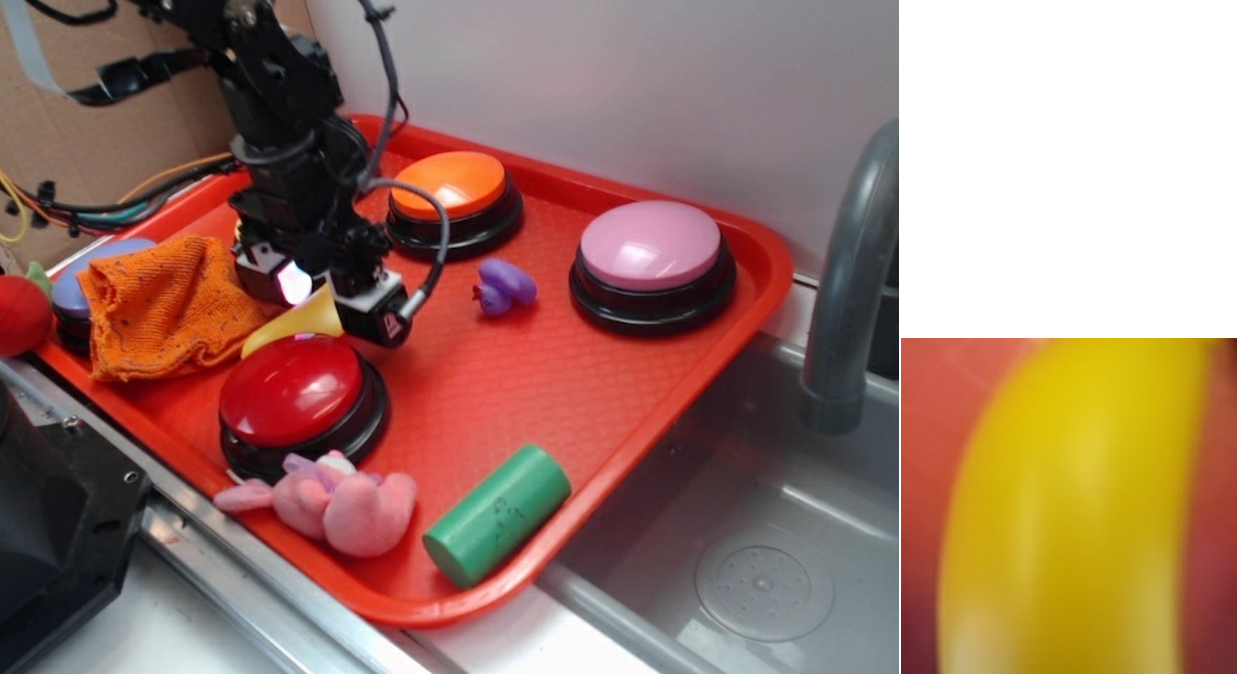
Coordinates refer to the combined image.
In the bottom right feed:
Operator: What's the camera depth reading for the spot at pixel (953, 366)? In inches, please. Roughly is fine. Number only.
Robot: 3
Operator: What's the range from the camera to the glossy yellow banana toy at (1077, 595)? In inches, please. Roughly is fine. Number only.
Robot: 2
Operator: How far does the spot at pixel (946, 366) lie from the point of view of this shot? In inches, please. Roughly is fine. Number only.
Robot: 3
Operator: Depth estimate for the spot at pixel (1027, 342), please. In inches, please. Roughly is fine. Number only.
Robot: 3
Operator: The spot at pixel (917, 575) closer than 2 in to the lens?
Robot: Nope
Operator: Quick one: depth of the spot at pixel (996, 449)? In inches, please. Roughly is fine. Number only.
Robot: 2
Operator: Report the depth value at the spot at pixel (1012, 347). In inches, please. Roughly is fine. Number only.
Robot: 3
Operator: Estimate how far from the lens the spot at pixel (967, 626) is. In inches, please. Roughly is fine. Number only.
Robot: 2
